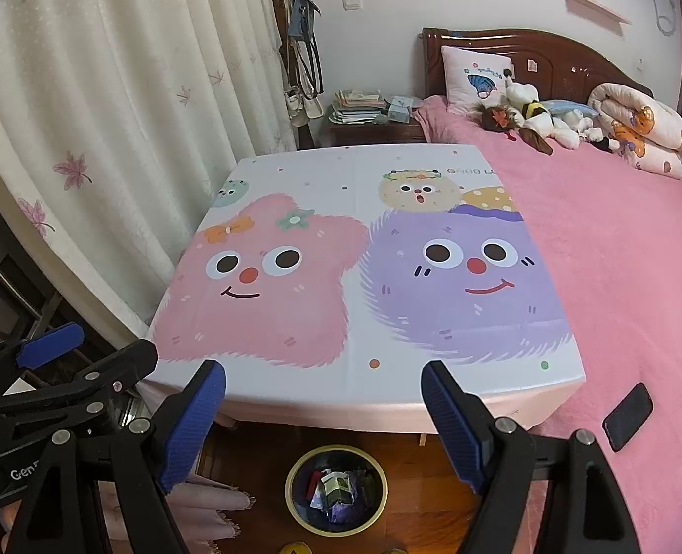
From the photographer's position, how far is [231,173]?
893 mm

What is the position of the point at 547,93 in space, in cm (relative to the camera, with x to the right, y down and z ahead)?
(149.7, -131.7, 143.8)

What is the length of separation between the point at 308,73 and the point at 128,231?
144.8 cm

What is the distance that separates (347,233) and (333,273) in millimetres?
113

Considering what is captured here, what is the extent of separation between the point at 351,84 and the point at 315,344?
75.04 inches

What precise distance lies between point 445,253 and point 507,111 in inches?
52.58

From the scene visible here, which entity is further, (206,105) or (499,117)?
(499,117)

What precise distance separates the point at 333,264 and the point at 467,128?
126.8 centimetres

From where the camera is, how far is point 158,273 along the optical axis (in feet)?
1.957

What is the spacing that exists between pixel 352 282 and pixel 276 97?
1.244 meters

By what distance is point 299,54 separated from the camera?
1344mm

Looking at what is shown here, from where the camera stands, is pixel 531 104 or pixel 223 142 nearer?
pixel 223 142

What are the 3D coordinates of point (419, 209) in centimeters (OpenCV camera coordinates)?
(18.6, -15.9, 67.1)

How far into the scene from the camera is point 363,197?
71.5cm

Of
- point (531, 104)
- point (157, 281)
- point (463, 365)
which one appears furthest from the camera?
point (531, 104)

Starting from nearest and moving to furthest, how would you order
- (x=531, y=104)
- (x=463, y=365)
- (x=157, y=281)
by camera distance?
(x=463, y=365)
(x=157, y=281)
(x=531, y=104)

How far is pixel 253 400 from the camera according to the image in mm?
430

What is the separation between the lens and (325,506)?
2.346ft

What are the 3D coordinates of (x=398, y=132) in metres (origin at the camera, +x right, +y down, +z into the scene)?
(0.343, -0.846, 1.574)

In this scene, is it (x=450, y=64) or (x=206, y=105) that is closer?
(x=206, y=105)

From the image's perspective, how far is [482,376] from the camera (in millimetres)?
418

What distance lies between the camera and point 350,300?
0.530m

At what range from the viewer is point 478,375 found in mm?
421
